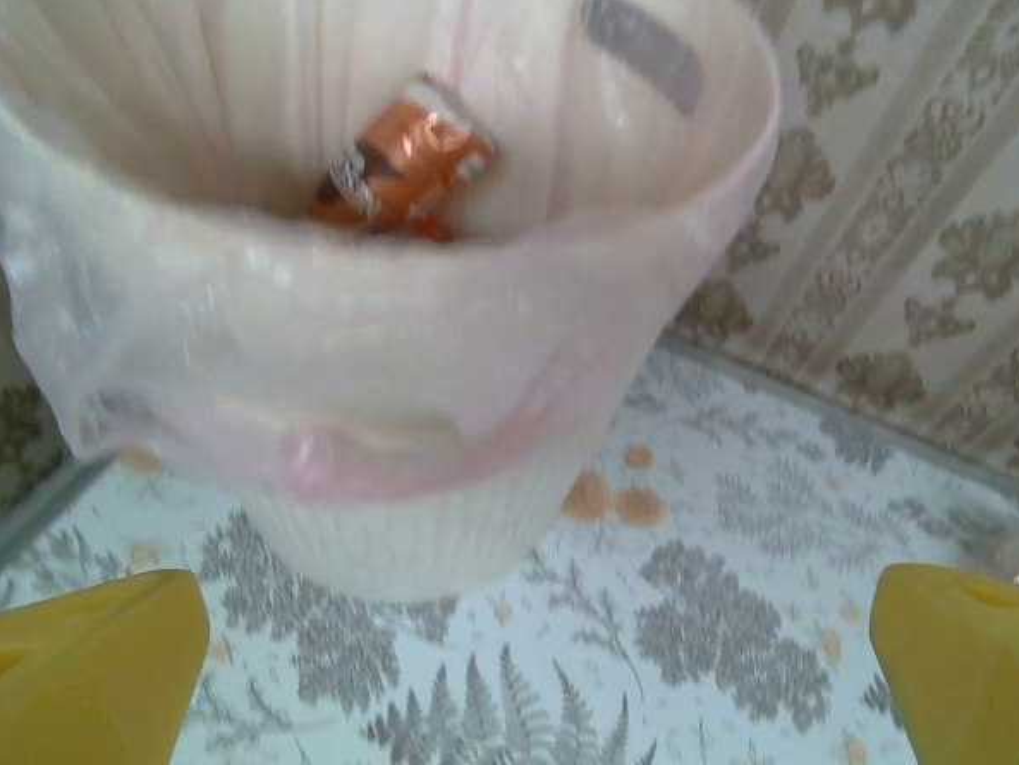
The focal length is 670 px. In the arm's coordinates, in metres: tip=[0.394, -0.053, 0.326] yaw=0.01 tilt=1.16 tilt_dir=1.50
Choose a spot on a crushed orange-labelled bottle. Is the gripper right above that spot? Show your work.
Crushed orange-labelled bottle: pixel (399, 164)
Where the gripper would land: below the image
Error right in the image ≈ -0.047 m
Error up in the image ≈ 0.267 m
Image right, in the arm's axes = (cos(yaw), sin(yaw)) = (cos(0.01), sin(0.01)) = (1.000, 0.010)
Image up, in the arm's axes = (-sin(yaw), cos(yaw)) = (-0.010, 1.000)
Move = error right × image right + error up × image up = -0.047 × (1.000, 0.010) + 0.267 × (-0.010, 1.000) = (-0.050, 0.267) m
Goal = tip + move = (0.394, -0.053) + (-0.050, 0.267) = (0.344, 0.214) m
Length of the move = √((-0.050)² + 0.267²) = 0.272 m
Lined up (within 0.02 m)? 0.272 ≥ 0.02, so no
